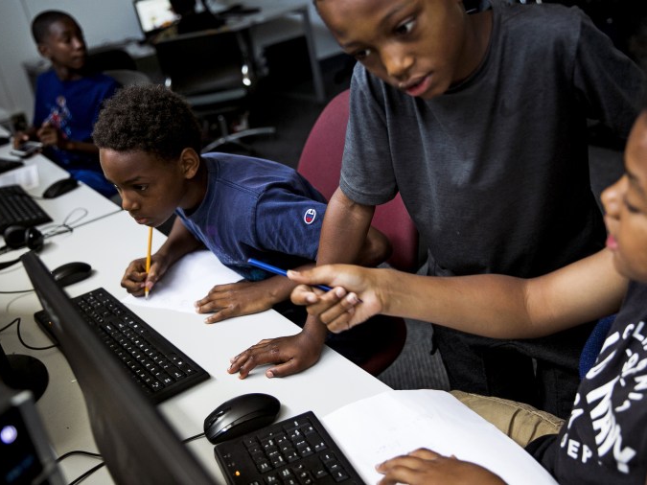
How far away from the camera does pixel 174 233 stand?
64.5 inches

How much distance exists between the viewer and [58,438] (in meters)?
1.07

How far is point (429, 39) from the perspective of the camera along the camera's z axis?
909 mm

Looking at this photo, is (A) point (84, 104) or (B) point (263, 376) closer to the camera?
(B) point (263, 376)

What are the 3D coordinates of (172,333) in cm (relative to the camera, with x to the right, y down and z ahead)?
(-30, 18, 128)

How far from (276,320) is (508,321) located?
47cm

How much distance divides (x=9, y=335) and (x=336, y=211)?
0.78 meters

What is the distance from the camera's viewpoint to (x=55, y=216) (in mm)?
2045

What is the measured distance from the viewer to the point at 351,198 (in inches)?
48.4

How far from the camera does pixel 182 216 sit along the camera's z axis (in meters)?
1.56

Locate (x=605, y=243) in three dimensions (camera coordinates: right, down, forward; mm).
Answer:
(544, 3, 1215)

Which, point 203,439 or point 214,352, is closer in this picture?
point 203,439

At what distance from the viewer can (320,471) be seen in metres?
0.88

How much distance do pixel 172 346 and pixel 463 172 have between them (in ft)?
2.06

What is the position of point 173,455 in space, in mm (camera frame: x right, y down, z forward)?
(-107, 152, 455)

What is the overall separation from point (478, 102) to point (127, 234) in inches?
44.8

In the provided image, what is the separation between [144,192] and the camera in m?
1.42

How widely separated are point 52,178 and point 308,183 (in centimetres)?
133

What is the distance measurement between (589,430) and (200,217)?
96 cm

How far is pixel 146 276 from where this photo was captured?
147cm

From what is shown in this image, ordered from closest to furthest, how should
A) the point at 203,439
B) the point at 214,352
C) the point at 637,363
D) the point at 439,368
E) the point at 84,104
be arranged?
1. the point at 637,363
2. the point at 203,439
3. the point at 214,352
4. the point at 439,368
5. the point at 84,104

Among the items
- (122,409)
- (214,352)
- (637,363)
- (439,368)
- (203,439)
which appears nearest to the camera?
(122,409)

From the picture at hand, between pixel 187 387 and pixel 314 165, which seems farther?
pixel 314 165
